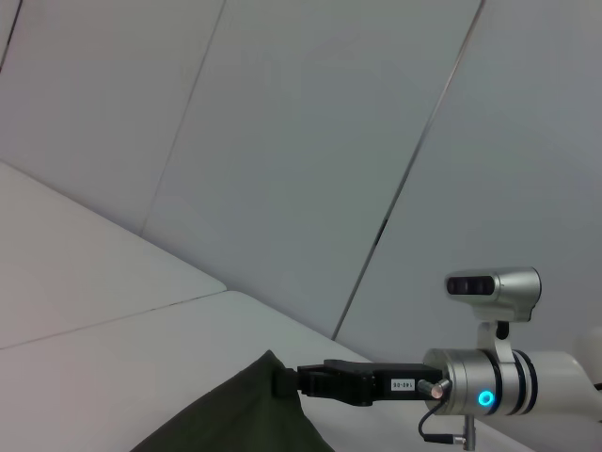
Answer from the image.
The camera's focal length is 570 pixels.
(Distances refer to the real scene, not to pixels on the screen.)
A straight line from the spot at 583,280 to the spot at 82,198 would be eighty-one centimetres long.
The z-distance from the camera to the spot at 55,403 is forty-six centimetres.
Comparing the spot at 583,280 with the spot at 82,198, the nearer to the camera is the spot at 583,280.
